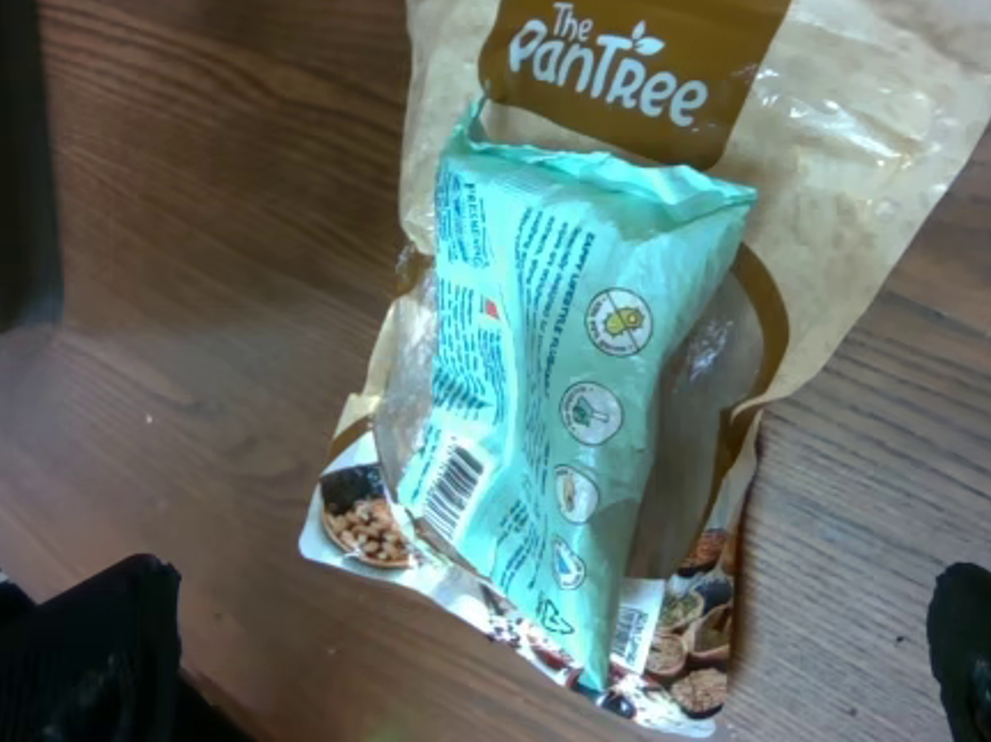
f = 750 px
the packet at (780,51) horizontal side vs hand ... right
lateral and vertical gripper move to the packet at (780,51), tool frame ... 4 cm to the right / 6 cm up
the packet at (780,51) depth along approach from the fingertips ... 9 cm
